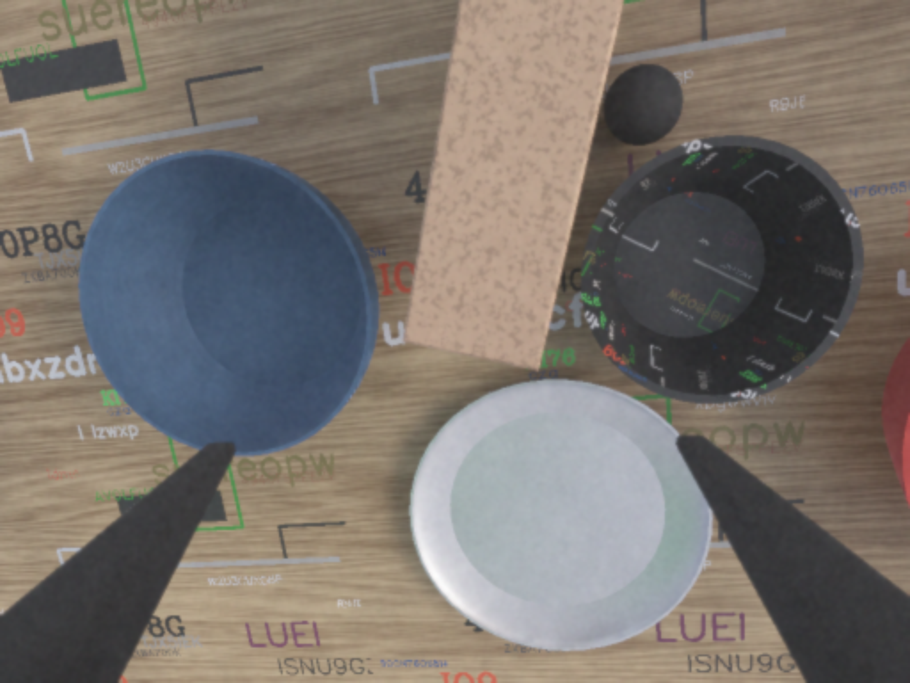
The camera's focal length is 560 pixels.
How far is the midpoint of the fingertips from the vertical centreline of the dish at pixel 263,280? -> About 10.2 centimeters.
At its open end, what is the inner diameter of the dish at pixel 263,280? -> About 11.6 centimeters.
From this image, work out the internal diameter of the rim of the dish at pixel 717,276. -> About 8.6 centimeters.
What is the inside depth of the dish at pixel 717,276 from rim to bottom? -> About 3.8 centimeters.
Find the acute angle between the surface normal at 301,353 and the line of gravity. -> About 0°.
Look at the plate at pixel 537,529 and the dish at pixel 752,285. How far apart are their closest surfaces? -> About 2.1 centimeters.
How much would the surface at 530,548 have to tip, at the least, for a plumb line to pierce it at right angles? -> About 0°.
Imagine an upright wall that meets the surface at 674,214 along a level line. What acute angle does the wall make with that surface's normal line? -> About 0°.
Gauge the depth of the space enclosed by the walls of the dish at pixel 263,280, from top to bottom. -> About 4.2 centimeters.
